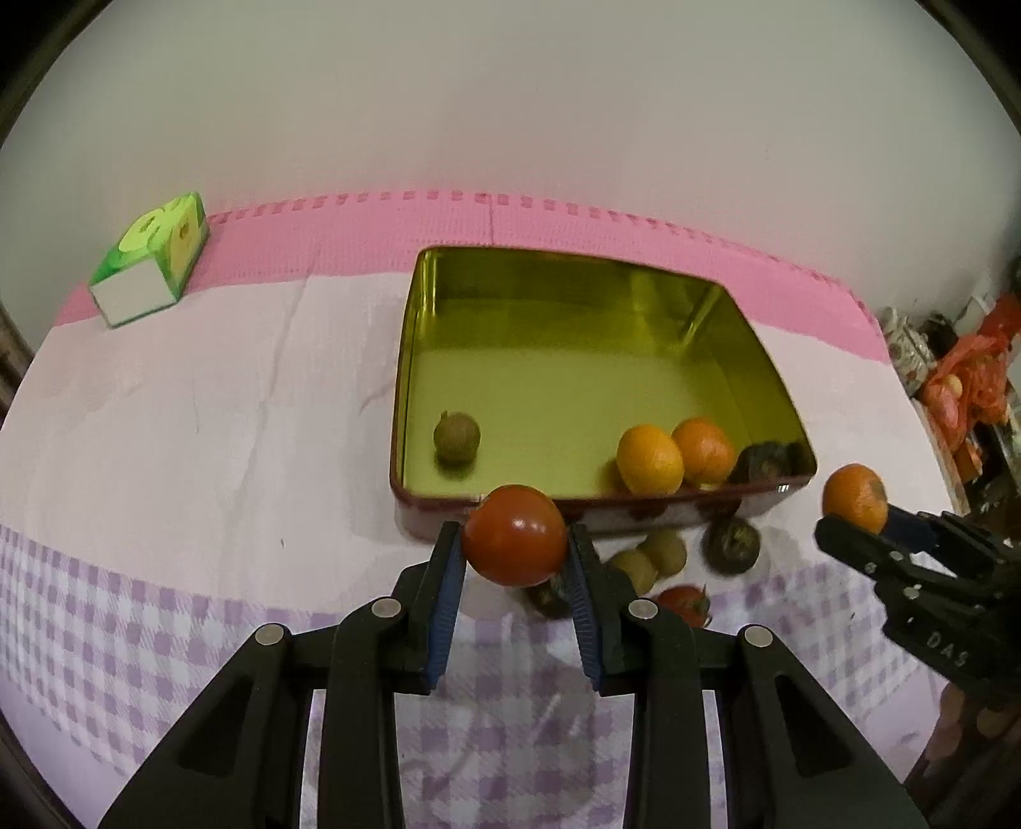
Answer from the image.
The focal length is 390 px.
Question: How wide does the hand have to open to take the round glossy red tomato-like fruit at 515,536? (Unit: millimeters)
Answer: approx. 30 millimeters

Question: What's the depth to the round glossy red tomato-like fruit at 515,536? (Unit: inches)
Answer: approx. 4.1 inches

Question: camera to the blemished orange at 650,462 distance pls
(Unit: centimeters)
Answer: approx. 19.2 centimeters

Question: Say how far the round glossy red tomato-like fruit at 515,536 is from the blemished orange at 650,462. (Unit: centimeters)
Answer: approx. 11.3 centimeters

